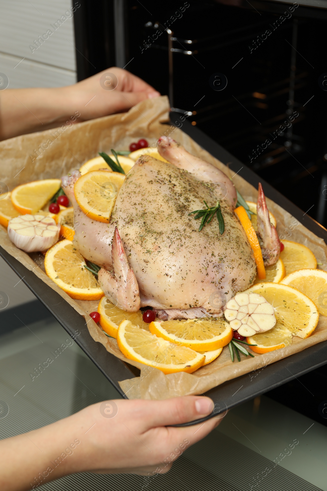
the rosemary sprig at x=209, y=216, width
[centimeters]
Width-wise, the rosemary sprig at x=209, y=216 comes in at 3.4cm.
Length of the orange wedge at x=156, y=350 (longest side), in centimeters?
The span of the orange wedge at x=156, y=350 along its longest direction is 7.8cm.
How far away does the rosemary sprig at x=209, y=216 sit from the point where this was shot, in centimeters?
In this image, the depth of the rosemary sprig at x=209, y=216 is roughly 67.3cm.
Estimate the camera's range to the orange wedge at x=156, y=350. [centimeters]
In camera coordinates, the orange wedge at x=156, y=350 has a depth of 60.0cm.
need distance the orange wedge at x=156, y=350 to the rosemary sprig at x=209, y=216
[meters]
In the real scene, the orange wedge at x=156, y=350 and the rosemary sprig at x=209, y=216 are separated by 0.153m, point to point.
